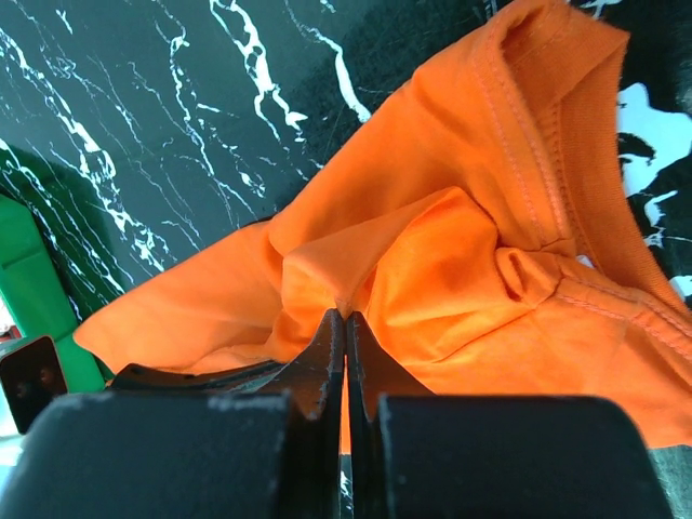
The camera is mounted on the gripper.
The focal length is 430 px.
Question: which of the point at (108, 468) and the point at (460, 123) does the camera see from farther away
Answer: The point at (460, 123) is the farther one.

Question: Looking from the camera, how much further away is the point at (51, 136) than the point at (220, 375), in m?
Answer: By about 0.107 meters.

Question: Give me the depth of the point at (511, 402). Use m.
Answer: Somewhere near 0.034 meters.

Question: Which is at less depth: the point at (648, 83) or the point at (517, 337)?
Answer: The nearer one is the point at (648, 83).

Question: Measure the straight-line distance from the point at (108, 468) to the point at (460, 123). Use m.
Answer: The distance is about 0.153 meters.

